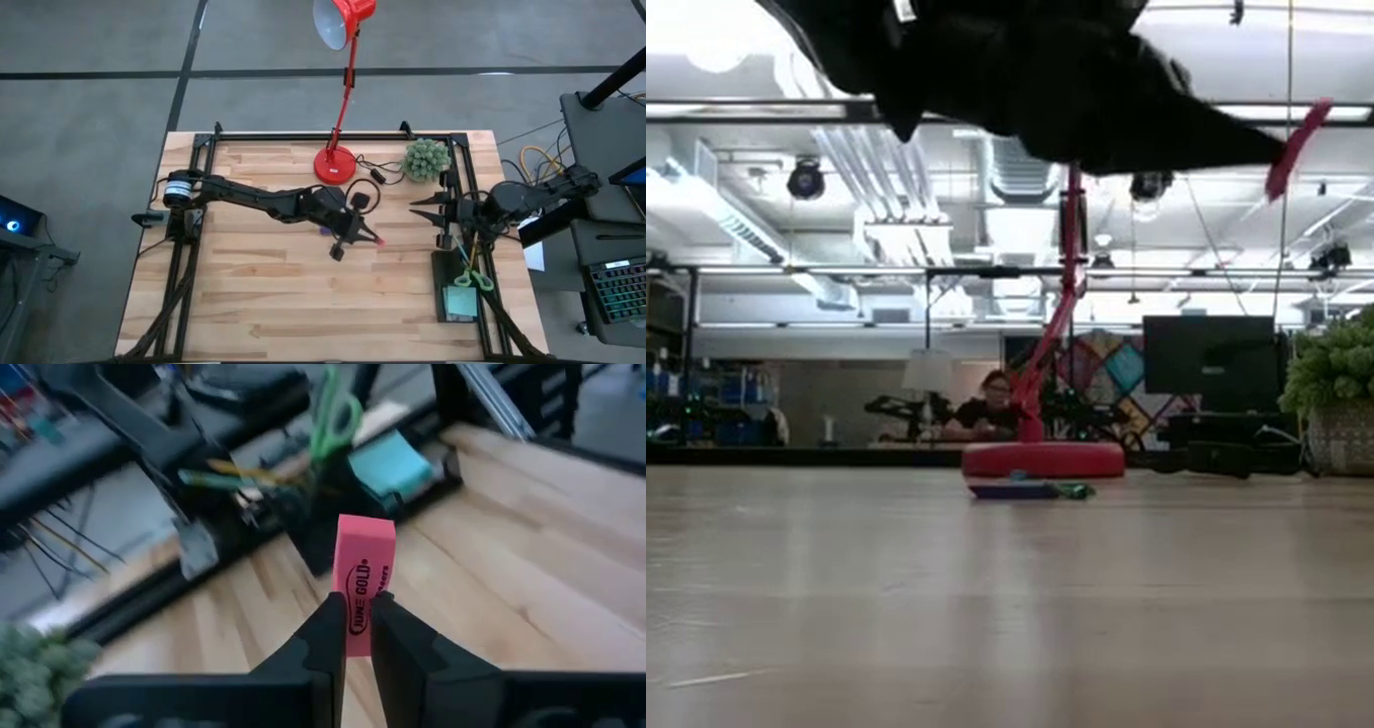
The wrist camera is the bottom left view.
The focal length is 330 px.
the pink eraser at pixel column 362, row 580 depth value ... 100mm.
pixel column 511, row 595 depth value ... 272mm.
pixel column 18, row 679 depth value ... 256mm.
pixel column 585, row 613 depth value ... 241mm.
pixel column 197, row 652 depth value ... 355mm.
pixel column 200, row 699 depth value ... 35mm.
